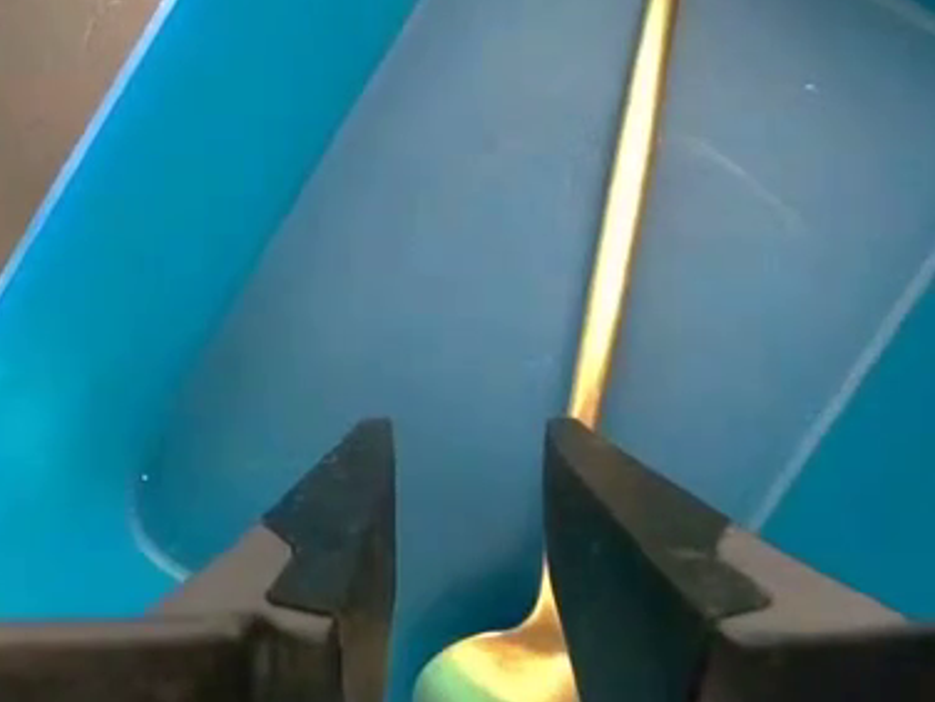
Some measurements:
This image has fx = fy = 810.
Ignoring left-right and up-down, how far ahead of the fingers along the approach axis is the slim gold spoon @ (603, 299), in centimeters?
4.7

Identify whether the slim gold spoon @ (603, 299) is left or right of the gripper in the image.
right

